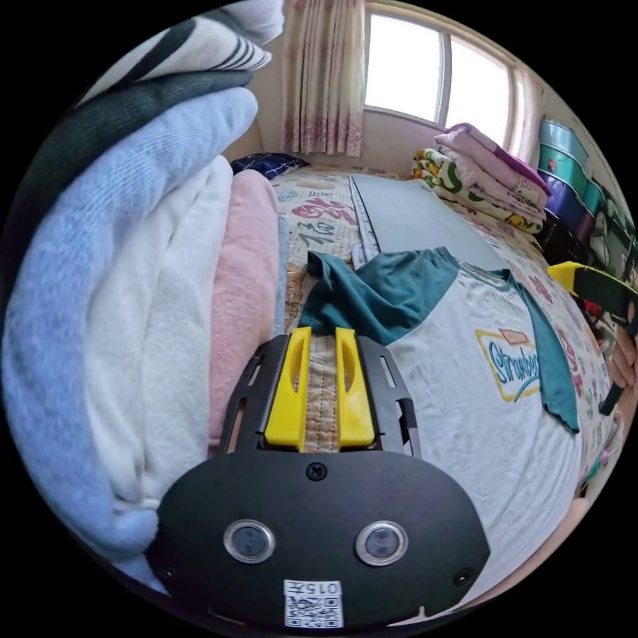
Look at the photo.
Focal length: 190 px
measured depth of the point at [404, 175] - 52.3 inches
the point at [424, 212] observed depth - 23.1 inches
front-most of the point at [323, 223], the point at [397, 469] - the point at [397, 469]
range to the point at [216, 182] - 5.2 inches
distance camera to the point at [340, 252] - 15.9 inches
the point at [340, 252] / the point at [424, 212] distance - 19.2 inches
the point at [191, 216] camera distance - 3.9 inches
